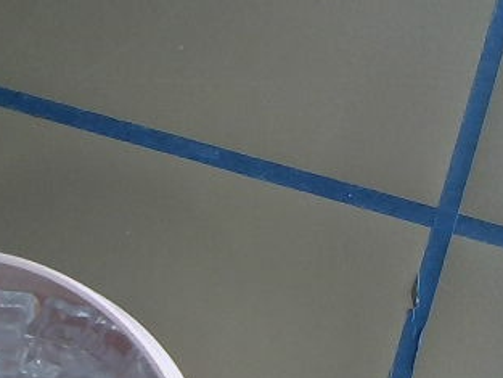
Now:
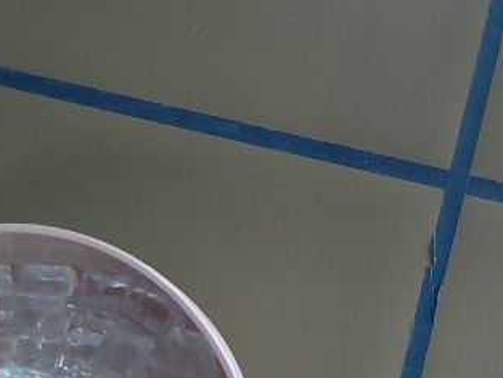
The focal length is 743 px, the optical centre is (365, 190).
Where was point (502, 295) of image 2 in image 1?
[487, 342]
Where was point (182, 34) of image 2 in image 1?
[166, 54]
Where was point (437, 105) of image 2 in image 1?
[427, 139]
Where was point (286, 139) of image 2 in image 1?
[268, 167]
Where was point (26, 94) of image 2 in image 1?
[3, 109]
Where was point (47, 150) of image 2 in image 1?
[20, 168]
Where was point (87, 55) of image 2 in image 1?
[68, 72]
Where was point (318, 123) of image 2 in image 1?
[303, 152]
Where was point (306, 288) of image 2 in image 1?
[281, 325]
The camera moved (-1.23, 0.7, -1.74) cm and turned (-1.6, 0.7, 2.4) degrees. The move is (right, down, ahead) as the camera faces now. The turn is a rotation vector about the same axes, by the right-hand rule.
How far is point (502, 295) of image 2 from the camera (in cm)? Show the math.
Match in image 1: (487, 342)
Lens distortion: small
With the camera's turn undone = (487, 342) rotated by (1.6, -0.7, -2.4) degrees = (483, 315)
Disparity in y = 315 − 295 = 20 px
Pixels from centre = 315 − 190 = 125 px
Depth = (focal length × move down − pixels from centre × move ahead) / disparity = (743 × 0.7 − 125 × (-1.74)) / 20 = (520.1 − (-217.5)) / 20 = 737.6 / 20 = 36.9 cm
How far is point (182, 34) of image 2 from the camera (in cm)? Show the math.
Match in image 1: (166, 54)
Lens distortion: small
With the camera's turn undone = (166, 54) rotated by (1.6, -0.7, -2.4) degrees = (149, 41)
Disparity in x = 149 − 182 = -33 px
Pixels from centre = 149 − 365 = -216 px
Depth = (focal length × move right − pixels from centre × move ahead) / disparity = (743 × (-1.23) − (-216) × (-1.74)) / (-33) = (-913.89 − 375.84) / (-33) = -1289.73 / (-33) = 39.1 cm
